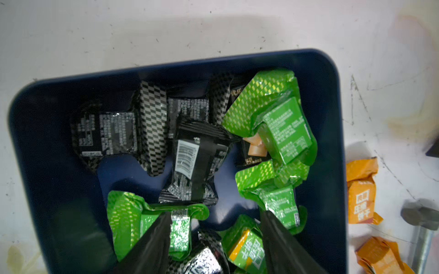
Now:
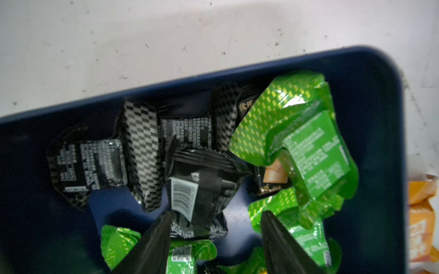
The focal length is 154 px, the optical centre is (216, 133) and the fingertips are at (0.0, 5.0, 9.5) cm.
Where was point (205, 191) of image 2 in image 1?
[203, 152]
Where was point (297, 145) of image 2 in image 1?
[273, 121]
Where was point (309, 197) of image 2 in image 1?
[282, 163]
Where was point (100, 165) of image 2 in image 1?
[115, 133]
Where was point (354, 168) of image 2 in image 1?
[314, 142]
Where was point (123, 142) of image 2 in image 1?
[136, 115]
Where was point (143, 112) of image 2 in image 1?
[155, 90]
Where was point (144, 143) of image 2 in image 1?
[154, 115]
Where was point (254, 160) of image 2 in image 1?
[241, 134]
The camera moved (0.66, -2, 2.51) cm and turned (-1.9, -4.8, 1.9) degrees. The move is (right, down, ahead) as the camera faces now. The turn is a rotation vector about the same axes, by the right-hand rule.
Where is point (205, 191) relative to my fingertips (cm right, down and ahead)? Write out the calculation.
Match in image 1: (203, 152)
Lens distortion: small
Without the rotation = (203, 152) rotated by (1.9, 4.8, -1.9) degrees = (217, 147)
Disparity in y = 147 - 191 = -44 px
Pixels from centre = 147 - 133 = 14 px
Depth = (focal length * move down - pixels from centre * move ahead) / disparity = (154 * (-2) - 14 * 2.51) / (-44) = (-308 - 35.14) / (-44) = -343.14 / (-44) = 7.8 cm
Right of the camera = (x - centre x) * depth / focal length = (205 - 216) * 7.8 / 154 = -0.6 cm
Down from the camera = (y - centre y) * depth / focal length = (191 - 133) * 7.8 / 154 = 2.9 cm
From the fingertips = (right, down, depth) - fingertips = (-0.6, 2.9, 7.8) - (0.0, 5.0, 9.5) = (-0.6, -2.1, -1.7) cm
Would closing now pinch that exact spot? no
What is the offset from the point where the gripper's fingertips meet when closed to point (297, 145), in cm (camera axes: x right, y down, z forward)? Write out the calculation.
Match in image 1: (273, 121)
Lens distortion: small
Without the rotation = (273, 121) rotated by (1.9, 4.8, -1.9) degrees = (288, 113)
Disparity in y = 113 - 145 = -32 px
Pixels from centre = 113 - 133 = -20 px
Depth = (focal length * move down - pixels from centre * move ahead) / disparity = (154 * (-2) - (-20) * 2.51) / (-32) = (-308 - (-50.2)) / (-32) = -257.8 / (-32) = 8.1 cm
Right of the camera = (x - centre x) * depth / focal length = (297 - 216) * 8.1 / 154 = 4.3 cm
Down from the camera = (y - centre y) * depth / focal length = (145 - 133) * 8.1 / 154 = 0.6 cm
From the fingertips = (right, down, depth) - fingertips = (4.3, 0.6, 8.1) - (0.0, 5.0, 9.5) = (4.3, -4.4, -1.4) cm
Would closing now pinch that exact spot? no
